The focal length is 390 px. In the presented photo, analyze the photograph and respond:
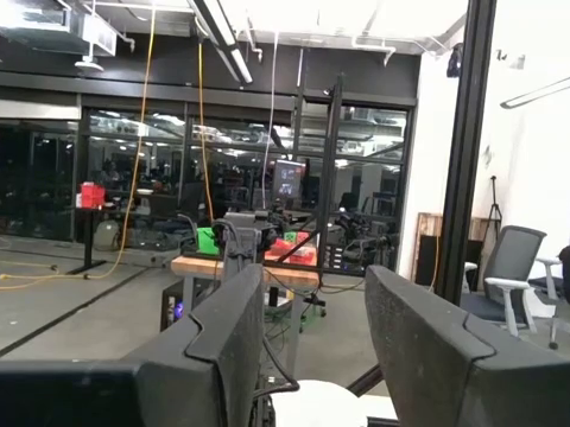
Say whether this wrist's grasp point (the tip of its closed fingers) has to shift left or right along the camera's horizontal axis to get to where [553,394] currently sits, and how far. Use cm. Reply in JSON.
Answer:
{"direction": "right", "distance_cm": 2.0}

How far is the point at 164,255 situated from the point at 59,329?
197.7cm

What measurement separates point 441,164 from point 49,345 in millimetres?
4484

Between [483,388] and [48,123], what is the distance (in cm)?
593.1

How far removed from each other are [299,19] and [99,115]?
279.3cm

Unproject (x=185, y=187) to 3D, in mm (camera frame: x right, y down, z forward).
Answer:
(-1227, -314, 4760)

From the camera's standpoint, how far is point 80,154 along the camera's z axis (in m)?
4.98

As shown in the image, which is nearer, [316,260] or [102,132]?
[316,260]

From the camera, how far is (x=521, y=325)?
269.0cm

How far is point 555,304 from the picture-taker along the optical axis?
3.64 metres

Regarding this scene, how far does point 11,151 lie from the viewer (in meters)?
5.01

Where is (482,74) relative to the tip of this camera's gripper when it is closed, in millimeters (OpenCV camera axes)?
(312, -247, 514)

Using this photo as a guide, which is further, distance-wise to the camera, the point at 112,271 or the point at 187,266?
the point at 112,271

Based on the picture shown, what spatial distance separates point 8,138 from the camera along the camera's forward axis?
4.99 m

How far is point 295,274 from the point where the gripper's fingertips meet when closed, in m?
1.93

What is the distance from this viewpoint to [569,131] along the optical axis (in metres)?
4.18

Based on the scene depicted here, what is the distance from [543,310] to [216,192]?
12.458 ft

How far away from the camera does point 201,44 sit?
4.64 metres

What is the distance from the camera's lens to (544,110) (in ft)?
13.82

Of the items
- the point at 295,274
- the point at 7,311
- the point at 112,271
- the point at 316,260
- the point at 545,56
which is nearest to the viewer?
the point at 295,274

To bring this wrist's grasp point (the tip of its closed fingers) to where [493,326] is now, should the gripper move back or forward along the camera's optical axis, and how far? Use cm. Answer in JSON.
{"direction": "back", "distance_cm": 4.1}

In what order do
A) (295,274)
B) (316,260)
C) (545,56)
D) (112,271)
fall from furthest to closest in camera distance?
(112,271), (545,56), (316,260), (295,274)

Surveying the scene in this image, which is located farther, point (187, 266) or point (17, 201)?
point (17, 201)

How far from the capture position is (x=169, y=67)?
4845 mm

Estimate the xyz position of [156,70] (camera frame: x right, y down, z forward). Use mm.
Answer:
(-1628, -1806, 4849)

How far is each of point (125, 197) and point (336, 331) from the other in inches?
124.30

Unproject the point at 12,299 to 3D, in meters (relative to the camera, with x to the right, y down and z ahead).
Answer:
(-2.487, 0.786, 3.459)
